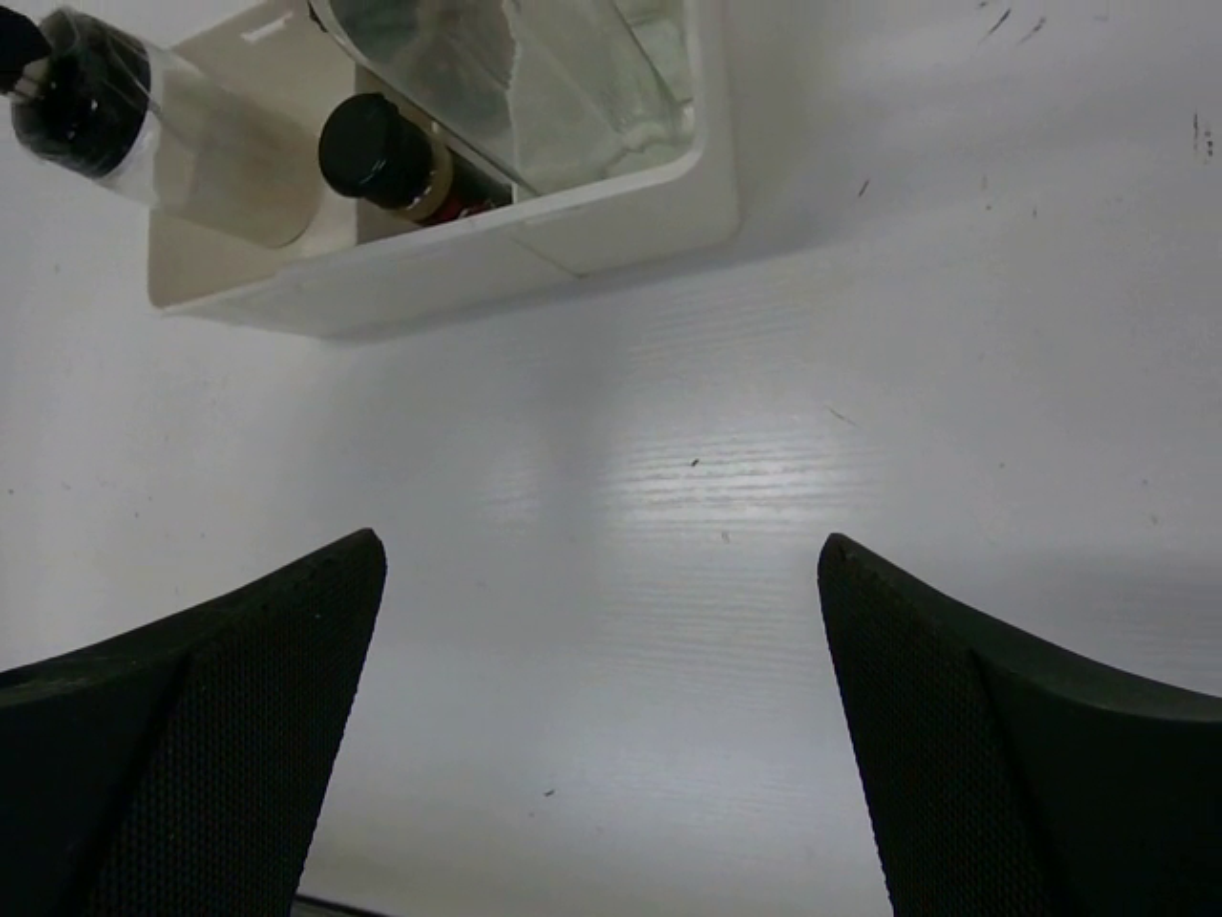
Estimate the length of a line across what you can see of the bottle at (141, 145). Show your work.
Physical size: about 6.4 cm
Edge pixels: (120, 194), (180, 59)
Size in the image = sqrt((180 - 120)^2 + (194 - 59)^2) = 148 px
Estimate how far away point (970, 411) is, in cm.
29.4
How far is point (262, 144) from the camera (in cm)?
38.0
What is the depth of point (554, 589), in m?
0.366
